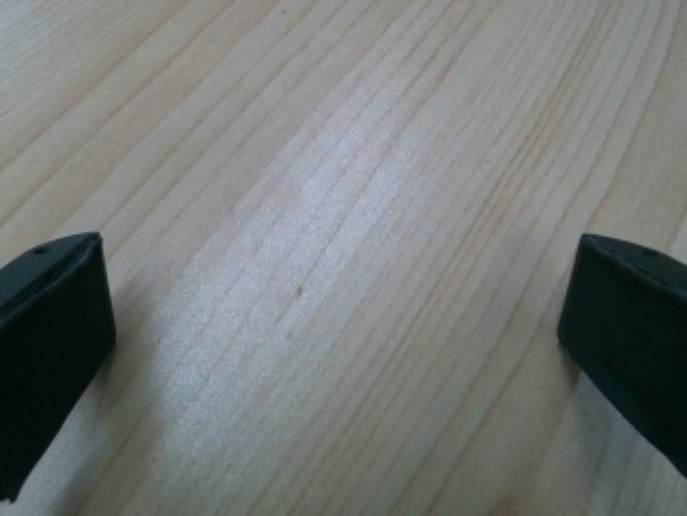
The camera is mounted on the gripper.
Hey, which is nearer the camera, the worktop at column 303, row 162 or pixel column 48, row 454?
pixel column 48, row 454
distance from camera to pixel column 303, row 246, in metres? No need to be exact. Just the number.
0.11
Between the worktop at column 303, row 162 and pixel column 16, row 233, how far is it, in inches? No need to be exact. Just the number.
3
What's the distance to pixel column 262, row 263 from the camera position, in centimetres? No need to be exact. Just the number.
10
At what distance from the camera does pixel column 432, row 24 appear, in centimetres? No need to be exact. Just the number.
14
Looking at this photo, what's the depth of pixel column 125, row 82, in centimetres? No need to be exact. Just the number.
12
